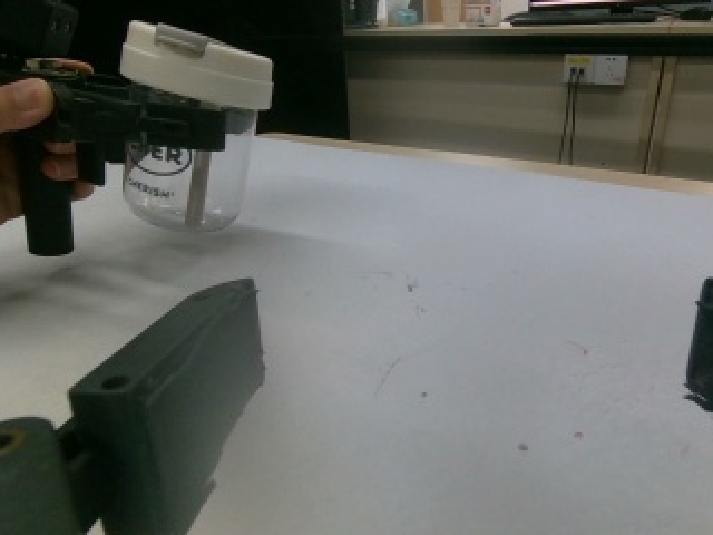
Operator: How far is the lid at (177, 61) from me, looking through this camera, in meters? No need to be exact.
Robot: 0.27m
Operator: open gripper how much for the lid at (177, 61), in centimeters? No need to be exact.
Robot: 3cm
